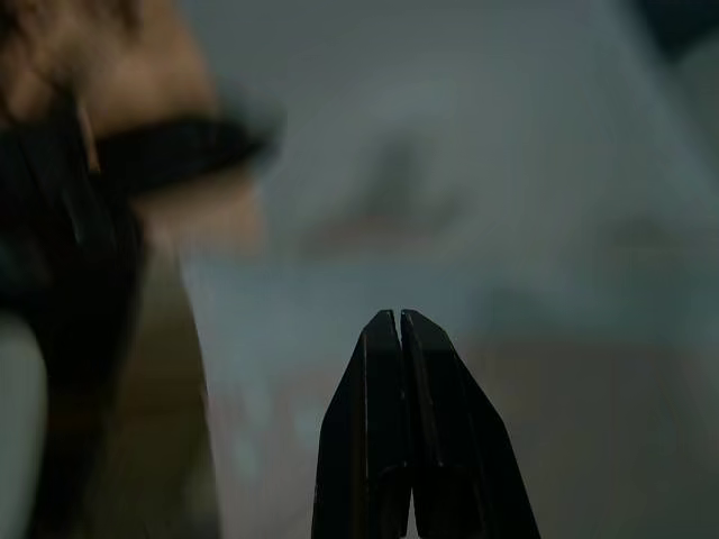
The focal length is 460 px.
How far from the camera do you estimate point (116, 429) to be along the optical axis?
2.800ft

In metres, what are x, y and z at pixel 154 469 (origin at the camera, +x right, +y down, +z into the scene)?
(-0.373, 0.374, 0.824)

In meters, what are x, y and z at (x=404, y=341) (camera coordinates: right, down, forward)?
(0.009, 0.016, 0.092)

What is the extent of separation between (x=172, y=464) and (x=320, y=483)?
2.894 ft

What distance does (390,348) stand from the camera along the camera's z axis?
88mm

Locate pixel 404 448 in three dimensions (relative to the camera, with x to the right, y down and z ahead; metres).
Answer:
(0.007, 0.028, 0.068)

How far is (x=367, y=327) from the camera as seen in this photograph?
0.334ft

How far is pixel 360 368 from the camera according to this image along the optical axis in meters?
0.08

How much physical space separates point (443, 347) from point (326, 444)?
2.8 centimetres

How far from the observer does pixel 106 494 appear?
0.83 meters

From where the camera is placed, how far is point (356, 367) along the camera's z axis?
0.09m

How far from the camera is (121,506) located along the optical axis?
814 mm

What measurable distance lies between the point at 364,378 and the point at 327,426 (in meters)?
0.01

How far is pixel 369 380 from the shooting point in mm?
79

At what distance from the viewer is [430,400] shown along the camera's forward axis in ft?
0.24
